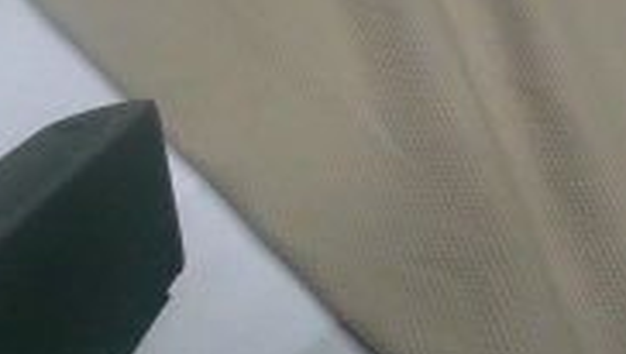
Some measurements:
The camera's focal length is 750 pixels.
range to the smooth leg fabric near (517, 146) (mm): 147
Distance (pixel (170, 328), pixel (190, 266)) (mm): 11
pixel (49, 187) depth from viewpoint (mm): 77
